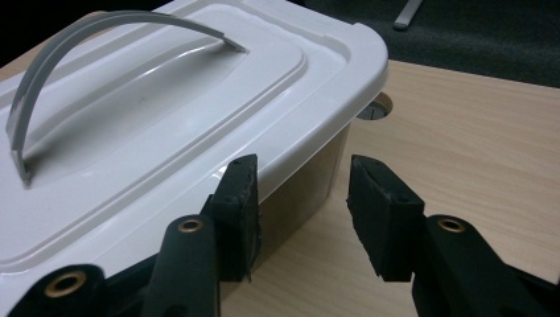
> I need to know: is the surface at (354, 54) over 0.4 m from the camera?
No.
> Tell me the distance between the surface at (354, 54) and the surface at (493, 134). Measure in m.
0.188 m.
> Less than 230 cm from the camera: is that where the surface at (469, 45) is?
Yes.
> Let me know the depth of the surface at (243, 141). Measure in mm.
141 mm.
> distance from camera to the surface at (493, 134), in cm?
26.7 cm.
